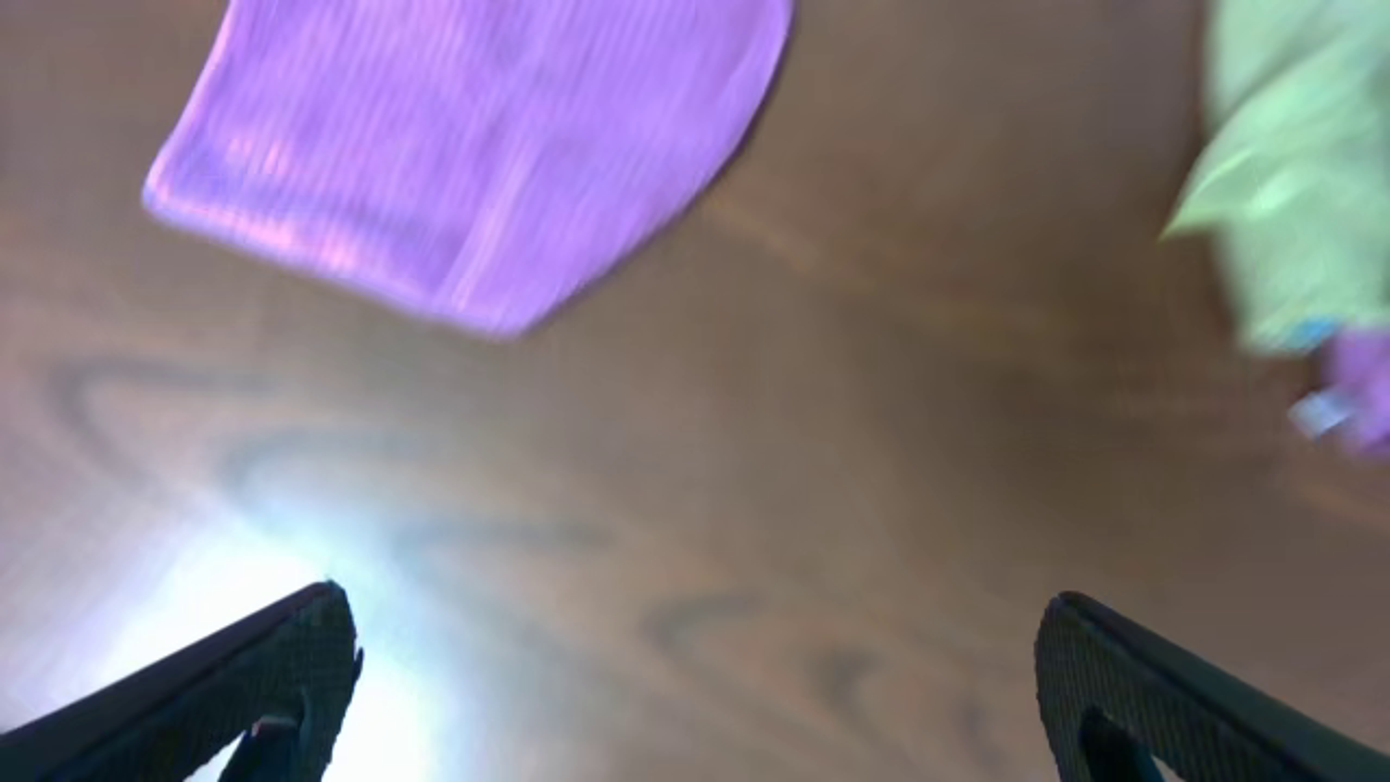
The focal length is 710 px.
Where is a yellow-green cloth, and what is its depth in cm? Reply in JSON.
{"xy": [1286, 192], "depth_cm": 38.3}
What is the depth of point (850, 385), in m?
0.395
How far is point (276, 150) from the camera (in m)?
0.383
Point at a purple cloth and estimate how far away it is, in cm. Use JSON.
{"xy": [441, 148], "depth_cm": 39.1}
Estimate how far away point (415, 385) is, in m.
0.373
